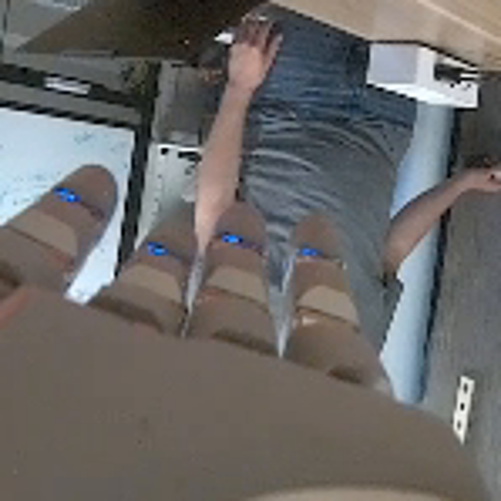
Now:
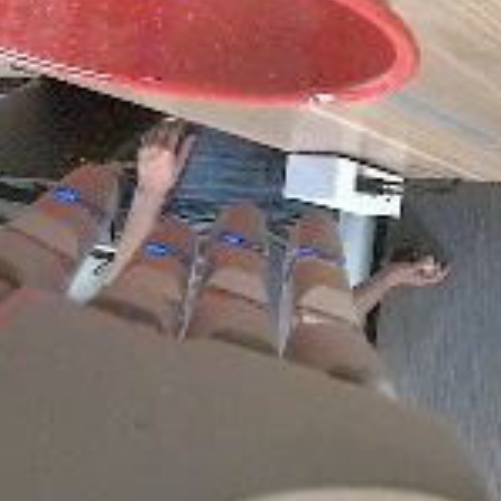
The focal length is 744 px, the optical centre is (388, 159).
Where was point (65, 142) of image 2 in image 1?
[165, 28]
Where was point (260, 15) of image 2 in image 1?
out of view
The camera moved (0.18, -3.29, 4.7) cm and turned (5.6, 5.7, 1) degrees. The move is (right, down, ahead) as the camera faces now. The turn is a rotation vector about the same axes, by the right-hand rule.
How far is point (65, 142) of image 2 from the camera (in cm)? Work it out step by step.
Same point in image 1: (165, 28)
Lens distortion: small, but non-square pixels can throw off triangulation
Depth ≈ 71.9 cm
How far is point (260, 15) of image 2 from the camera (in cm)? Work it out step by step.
Same point in image 1: out of view, so can't triangulate
Depth ≈ 26.7 cm
